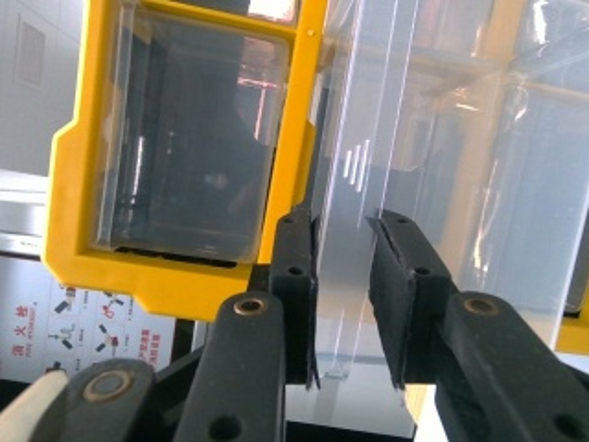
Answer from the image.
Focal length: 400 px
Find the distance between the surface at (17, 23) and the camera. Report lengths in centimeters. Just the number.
157.8
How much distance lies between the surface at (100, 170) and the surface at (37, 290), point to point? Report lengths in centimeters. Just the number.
143.1
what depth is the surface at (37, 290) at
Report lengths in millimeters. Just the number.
1356
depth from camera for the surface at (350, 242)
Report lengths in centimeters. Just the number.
9.0
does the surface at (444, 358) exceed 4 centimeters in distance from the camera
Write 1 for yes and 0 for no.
1
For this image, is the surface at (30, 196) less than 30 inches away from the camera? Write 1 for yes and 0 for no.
0
